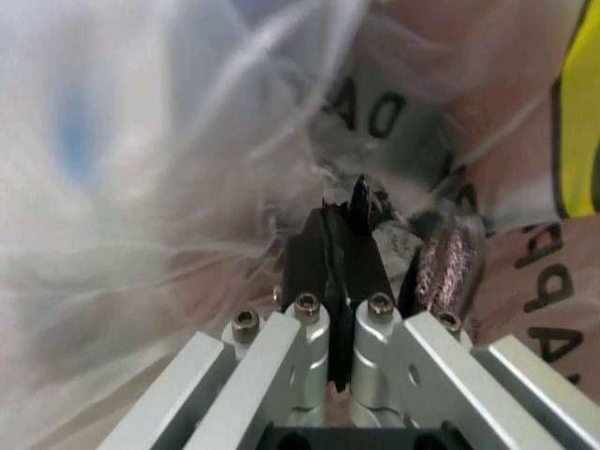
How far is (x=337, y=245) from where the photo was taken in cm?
11.6

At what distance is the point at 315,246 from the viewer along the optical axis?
119 mm
